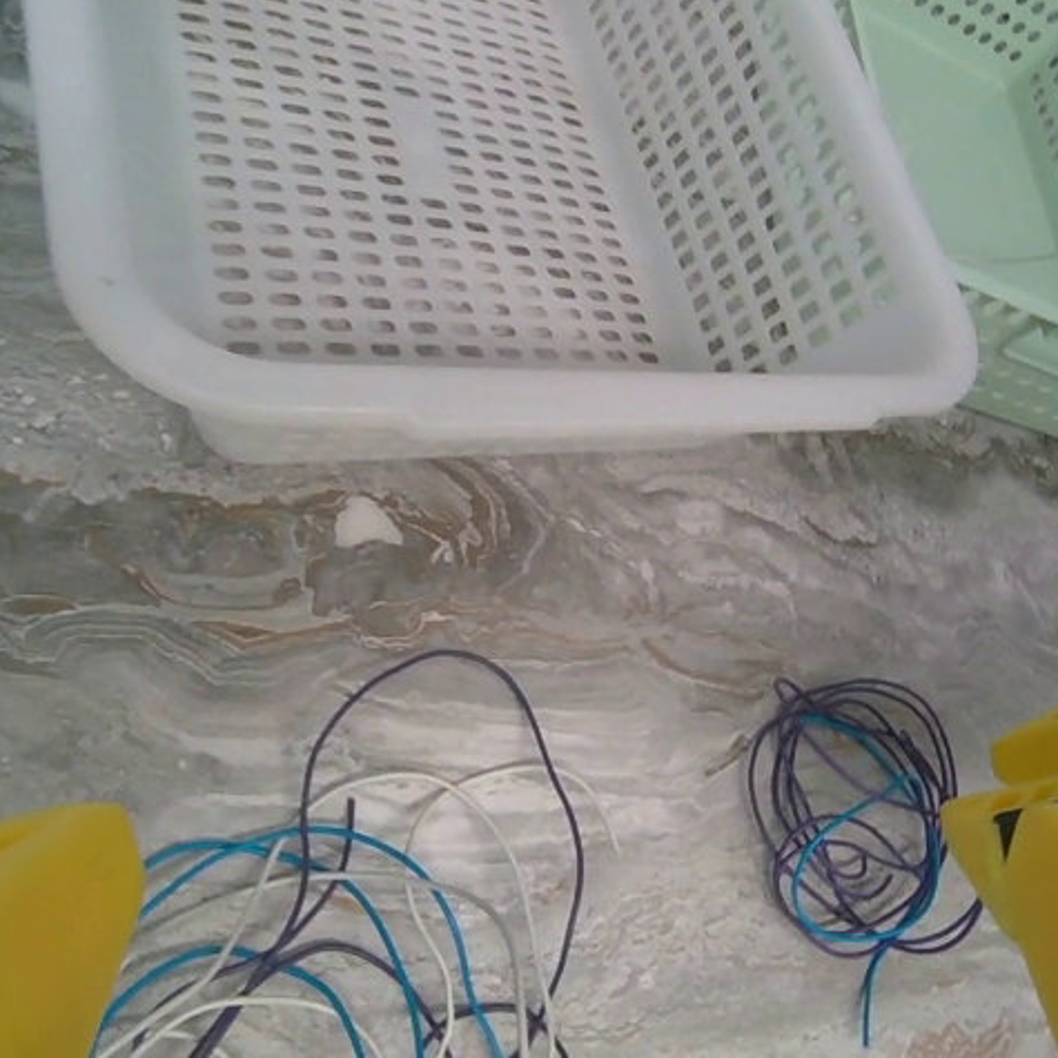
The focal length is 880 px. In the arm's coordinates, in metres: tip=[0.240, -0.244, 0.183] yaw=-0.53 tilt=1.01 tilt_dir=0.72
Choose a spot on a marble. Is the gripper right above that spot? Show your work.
Marble: pixel (90, 606)
Going straight down, the gripper lands at: (283, 924)
Error right in the image ≈ -0.062 m
Error up in the image ≈ 0.077 m
Image right, in the arm's axes = (cos(yaw), sin(yaw)) = (cos(-0.53), sin(-0.53)) = (0.863, -0.506)
Image up, in the arm's axes = (-sin(yaw), cos(yaw)) = (0.506, 0.863)
Move = error right × image right + error up × image up = -0.062 × (0.863, -0.506) + 0.077 × (0.506, 0.863) = (-0.015, 0.098) m
Target = tip + move = (0.240, -0.244) + (-0.015, 0.098) = (0.225, -0.146) m
Distance to move = √((-0.015)² + 0.098²) = 0.099 m
Lined up (within 0.02 m)? 0.099 ≥ 0.02, so no
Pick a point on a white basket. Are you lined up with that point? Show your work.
White basket: pixel (361, 221)
Going straight down, the gripper lands at: (283, 924)
Error right in the image ≈ -0.008 m, after correcting for the viewing angle (in raw pixels, the point is right of the landing spot)
Error up in the image ≈ 0.234 m
Image right, in the arm's axes = (cos(yaw), sin(yaw)) = (cos(-0.53), sin(-0.53)) = (0.863, -0.506)
Image up, in the arm's axes = (-sin(yaw), cos(yaw)) = (0.506, 0.863)
Move = error right × image right + error up × image up = -0.008 × (0.863, -0.506) + 0.234 × (0.506, 0.863) = (0.112, 0.206) m
Target = tip + move = (0.240, -0.244) + (0.112, 0.206) = (0.352, -0.038) m
Distance to move = √(0.112² + 0.206²) = 0.234 m
Lined up (within 0.02 m)? 0.234 ≥ 0.02, so no
